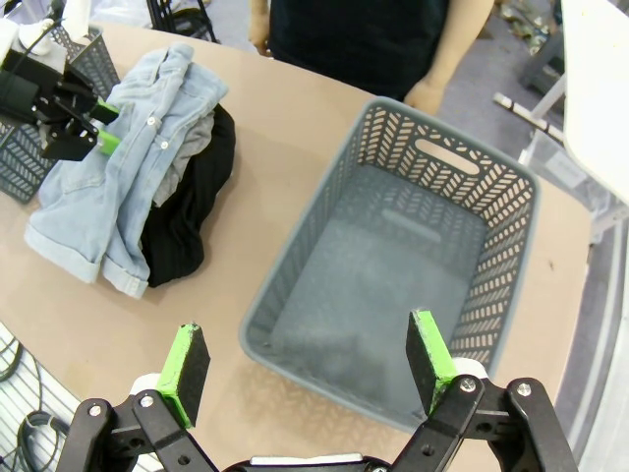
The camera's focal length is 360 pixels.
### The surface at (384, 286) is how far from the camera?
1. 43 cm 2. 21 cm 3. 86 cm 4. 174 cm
1.

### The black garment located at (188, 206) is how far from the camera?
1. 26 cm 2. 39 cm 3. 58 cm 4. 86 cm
2.

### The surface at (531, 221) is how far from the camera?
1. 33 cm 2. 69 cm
1.

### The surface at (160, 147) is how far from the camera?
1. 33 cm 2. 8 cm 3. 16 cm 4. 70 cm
1.

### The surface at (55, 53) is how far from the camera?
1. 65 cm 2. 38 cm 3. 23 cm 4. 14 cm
3.

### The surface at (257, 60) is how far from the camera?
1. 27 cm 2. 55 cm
2.

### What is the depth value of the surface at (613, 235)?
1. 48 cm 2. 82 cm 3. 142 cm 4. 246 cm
3.

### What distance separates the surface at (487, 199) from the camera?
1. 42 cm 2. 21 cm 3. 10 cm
1.

